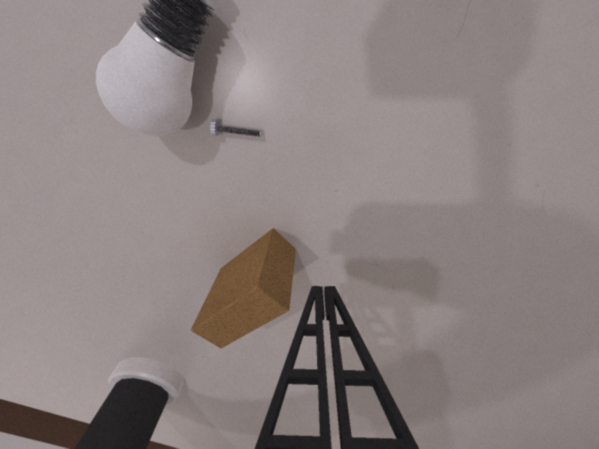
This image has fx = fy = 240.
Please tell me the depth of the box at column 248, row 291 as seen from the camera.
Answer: In this image, the depth of the box at column 248, row 291 is roughly 5.6 in.
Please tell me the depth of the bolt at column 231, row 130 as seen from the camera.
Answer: In this image, the depth of the bolt at column 231, row 130 is roughly 5.8 in.
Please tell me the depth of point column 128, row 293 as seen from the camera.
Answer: In this image, the depth of point column 128, row 293 is roughly 9.6 in.
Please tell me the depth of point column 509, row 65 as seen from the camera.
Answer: In this image, the depth of point column 509, row 65 is roughly 5.1 in.
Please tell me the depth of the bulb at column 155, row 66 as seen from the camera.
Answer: In this image, the depth of the bulb at column 155, row 66 is roughly 4.2 in.
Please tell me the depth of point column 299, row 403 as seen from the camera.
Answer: In this image, the depth of point column 299, row 403 is roughly 13.9 in.
